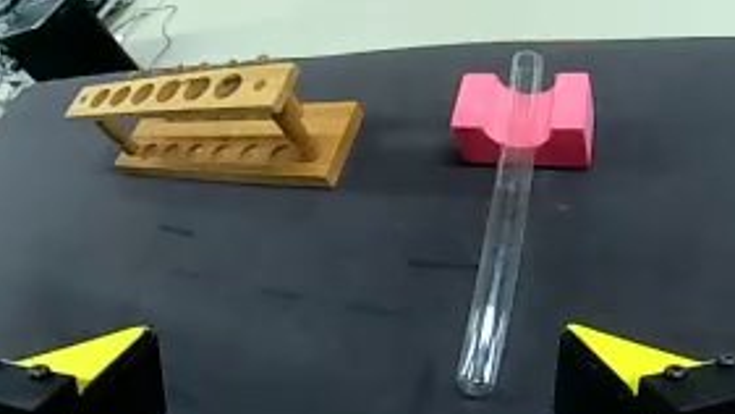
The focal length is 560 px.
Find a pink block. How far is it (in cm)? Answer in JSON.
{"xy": [561, 132], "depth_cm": 29.3}
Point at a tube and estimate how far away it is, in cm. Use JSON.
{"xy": [508, 205], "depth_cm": 30.3}
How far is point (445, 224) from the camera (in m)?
0.322
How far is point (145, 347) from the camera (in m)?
0.097
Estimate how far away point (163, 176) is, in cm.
45.5
